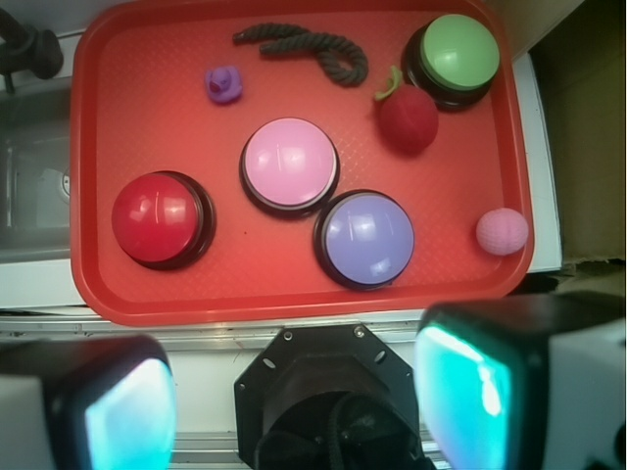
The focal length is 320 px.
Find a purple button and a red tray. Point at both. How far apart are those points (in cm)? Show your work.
Purple button: at (367, 238), depth ≈ 26.0 cm
Red tray: at (148, 128), depth ≈ 29.0 cm
Offset across the image ≈ 21.8 cm
Depth offset = 29.0 − 26.0 = 3.0 cm
Distance = √(offset across the image² + depth offset²) = √(21.8² + 3.0²) = 22.0 cm
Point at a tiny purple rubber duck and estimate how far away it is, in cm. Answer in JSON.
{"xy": [223, 85], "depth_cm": 27.9}
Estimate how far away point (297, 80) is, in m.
0.296
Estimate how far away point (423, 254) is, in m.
0.291
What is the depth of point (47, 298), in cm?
28.9
